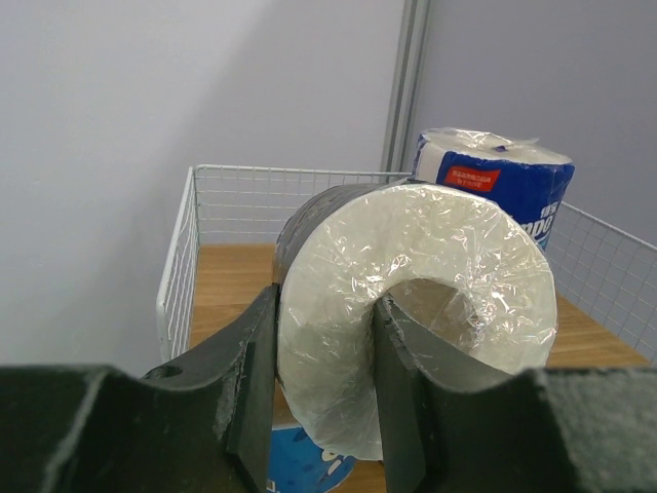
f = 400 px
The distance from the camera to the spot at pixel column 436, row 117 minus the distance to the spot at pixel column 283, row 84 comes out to 11.2 cm.
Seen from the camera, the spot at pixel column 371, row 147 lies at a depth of 64.1 cm.
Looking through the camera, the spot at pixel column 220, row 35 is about 40.7 cm away.
